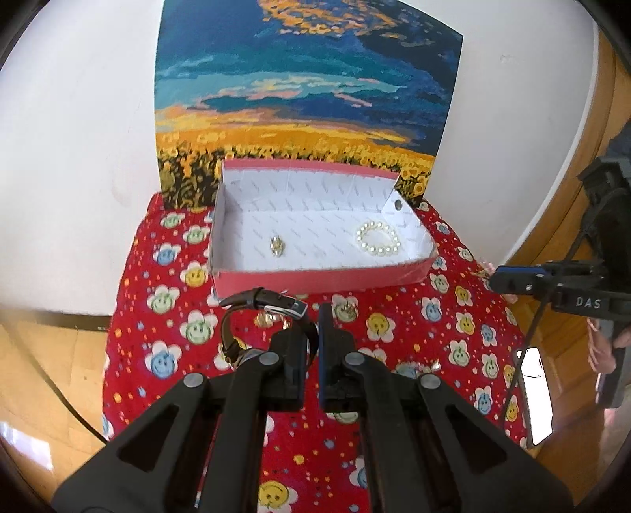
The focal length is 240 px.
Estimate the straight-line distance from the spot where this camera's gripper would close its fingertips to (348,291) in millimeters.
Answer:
163

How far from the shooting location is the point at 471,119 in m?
0.40

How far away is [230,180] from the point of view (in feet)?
1.04

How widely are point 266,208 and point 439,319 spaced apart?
0.981ft

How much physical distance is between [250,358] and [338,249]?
264 mm

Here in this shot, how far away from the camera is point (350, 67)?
27.3cm

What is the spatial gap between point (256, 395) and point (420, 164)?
0.46m

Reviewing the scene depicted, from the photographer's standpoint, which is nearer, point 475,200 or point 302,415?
point 302,415

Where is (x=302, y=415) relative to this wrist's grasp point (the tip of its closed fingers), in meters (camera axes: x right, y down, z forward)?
(-0.008, 0.110, 0.048)

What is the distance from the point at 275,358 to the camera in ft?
0.26

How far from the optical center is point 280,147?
334mm

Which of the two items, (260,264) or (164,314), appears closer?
(164,314)

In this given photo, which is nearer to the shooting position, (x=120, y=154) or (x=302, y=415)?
(x=302, y=415)

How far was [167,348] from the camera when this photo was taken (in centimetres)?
19.4

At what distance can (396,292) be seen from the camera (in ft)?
0.97

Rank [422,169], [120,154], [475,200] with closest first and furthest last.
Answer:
[120,154] < [422,169] < [475,200]

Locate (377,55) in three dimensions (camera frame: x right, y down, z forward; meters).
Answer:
(0.099, -0.295, 0.264)

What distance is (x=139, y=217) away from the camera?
1.269 ft

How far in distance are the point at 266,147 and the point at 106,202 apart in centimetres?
34.3

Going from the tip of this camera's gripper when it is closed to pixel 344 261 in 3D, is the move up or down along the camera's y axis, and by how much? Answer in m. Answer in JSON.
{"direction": "up", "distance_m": 0.023}

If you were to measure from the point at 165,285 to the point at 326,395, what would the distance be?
0.821 feet

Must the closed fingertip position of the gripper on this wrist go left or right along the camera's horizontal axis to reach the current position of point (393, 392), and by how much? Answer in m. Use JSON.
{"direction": "right", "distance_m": 0.024}

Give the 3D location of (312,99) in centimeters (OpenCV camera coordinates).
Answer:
(0.1, -21.8, 29.6)

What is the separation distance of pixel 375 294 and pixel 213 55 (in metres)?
0.38

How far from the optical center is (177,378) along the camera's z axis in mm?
177

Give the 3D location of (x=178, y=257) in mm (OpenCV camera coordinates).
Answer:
(-171, 7, 278)

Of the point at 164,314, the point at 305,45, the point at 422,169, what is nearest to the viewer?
the point at 164,314
